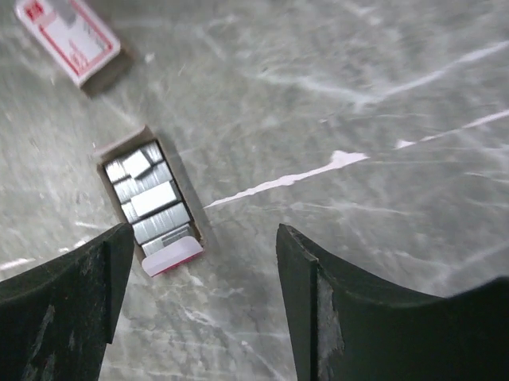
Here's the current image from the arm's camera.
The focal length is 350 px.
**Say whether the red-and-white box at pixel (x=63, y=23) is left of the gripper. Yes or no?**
Yes.

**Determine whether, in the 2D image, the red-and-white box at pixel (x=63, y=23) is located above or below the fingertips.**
Above.

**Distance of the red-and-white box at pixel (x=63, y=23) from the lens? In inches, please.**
8

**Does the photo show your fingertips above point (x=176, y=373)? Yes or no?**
Yes.

